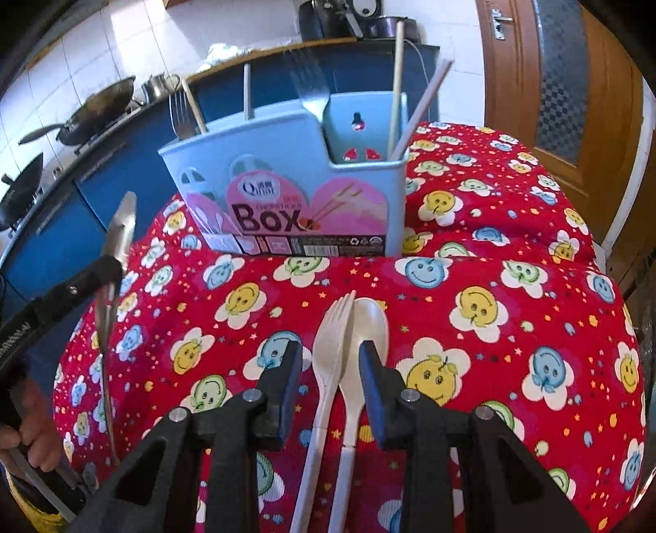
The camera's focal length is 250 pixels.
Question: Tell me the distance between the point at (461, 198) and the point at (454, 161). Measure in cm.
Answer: Approximately 8.8 cm

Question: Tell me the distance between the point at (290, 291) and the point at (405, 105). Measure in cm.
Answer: Approximately 14.8 cm

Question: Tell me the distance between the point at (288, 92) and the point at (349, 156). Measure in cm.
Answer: Approximately 65.4 cm

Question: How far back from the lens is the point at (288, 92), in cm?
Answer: Approximately 59.8 cm

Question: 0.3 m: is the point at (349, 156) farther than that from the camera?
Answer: No

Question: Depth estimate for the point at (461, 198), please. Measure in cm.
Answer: Approximately 19.4 cm

